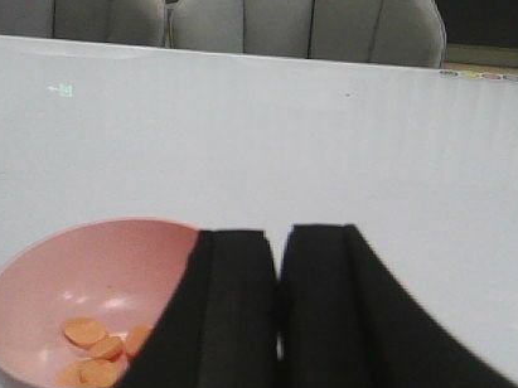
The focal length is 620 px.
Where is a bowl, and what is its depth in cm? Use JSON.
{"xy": [111, 271], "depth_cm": 37.7}
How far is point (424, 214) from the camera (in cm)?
51.4
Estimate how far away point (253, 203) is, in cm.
51.6
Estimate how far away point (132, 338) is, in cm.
35.8
